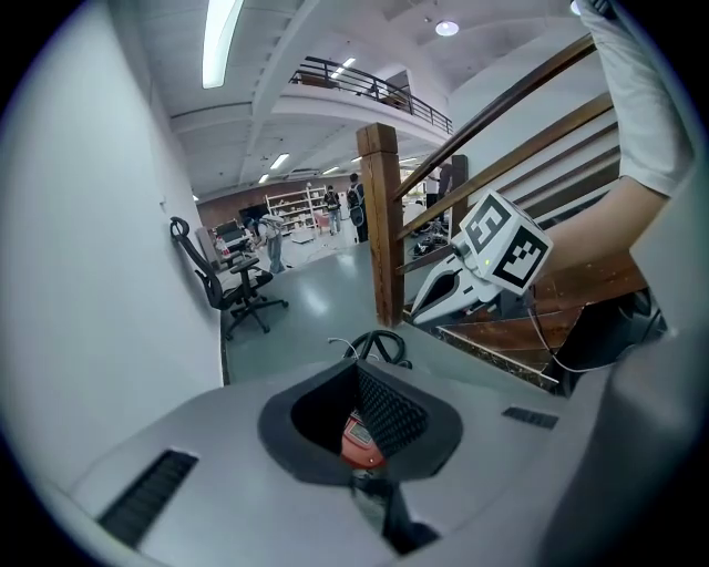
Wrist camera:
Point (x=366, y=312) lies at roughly 147.4 cm from the camera.
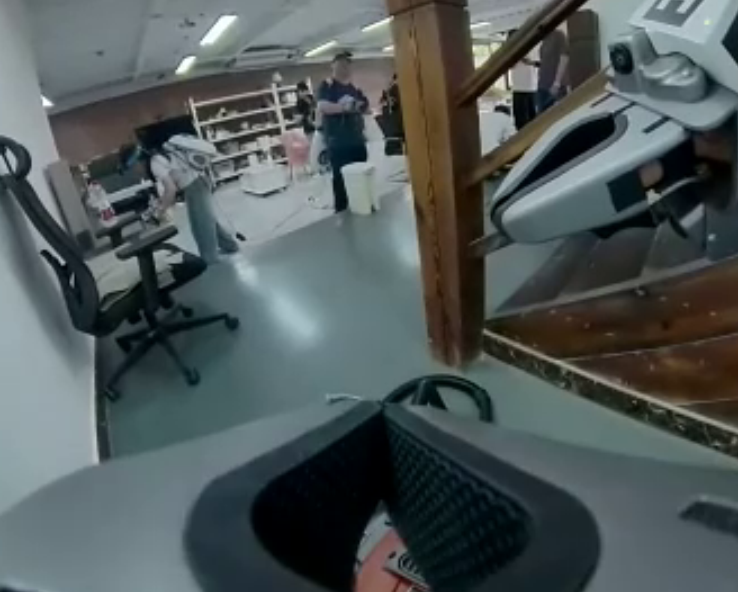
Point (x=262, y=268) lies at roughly 227.2 cm from the camera.
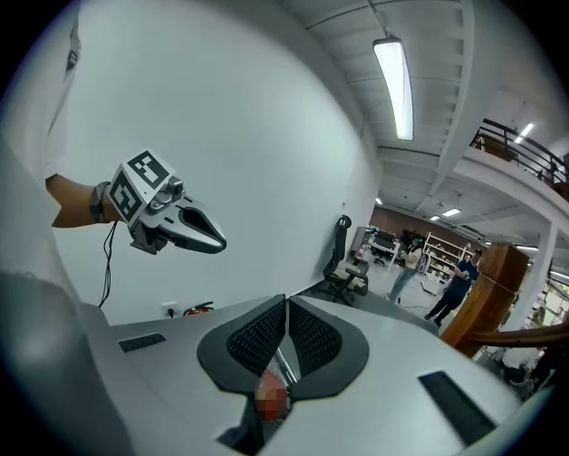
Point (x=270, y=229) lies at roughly 96.0 cm from the camera.
